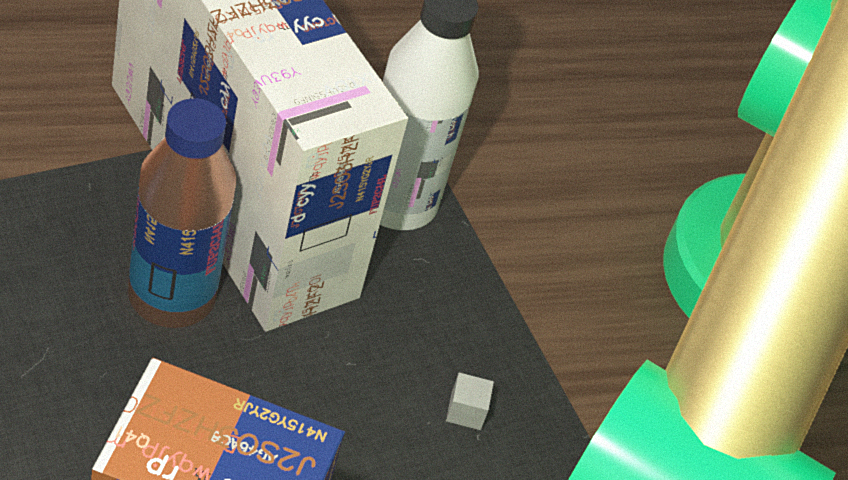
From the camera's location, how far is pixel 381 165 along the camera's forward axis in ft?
3.23

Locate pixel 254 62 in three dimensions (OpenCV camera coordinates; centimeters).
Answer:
(-8.8, -9.3, 96.4)

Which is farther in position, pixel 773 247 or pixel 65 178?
pixel 65 178

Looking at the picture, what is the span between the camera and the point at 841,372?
1116 mm

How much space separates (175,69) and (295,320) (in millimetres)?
158

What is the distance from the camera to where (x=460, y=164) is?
3.818 feet

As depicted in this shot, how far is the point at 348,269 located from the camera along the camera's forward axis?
3.439ft

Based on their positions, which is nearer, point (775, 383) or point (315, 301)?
point (775, 383)

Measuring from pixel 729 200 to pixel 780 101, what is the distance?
0.16m

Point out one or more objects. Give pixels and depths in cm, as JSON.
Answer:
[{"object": "cube", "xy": [469, 401], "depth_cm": 102.5}, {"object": "box", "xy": [278, 136], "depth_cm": 95.4}]

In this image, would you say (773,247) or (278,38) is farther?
(278,38)

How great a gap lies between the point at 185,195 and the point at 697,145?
1.305ft

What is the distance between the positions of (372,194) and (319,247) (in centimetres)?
4.3

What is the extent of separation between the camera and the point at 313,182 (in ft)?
3.15

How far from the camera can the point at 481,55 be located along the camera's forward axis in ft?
4.03

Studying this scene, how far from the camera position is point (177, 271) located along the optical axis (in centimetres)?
100.3

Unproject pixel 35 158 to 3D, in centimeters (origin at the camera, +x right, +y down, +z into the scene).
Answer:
(-23.1, -4.9, 110.2)

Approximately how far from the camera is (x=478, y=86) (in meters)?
1.21
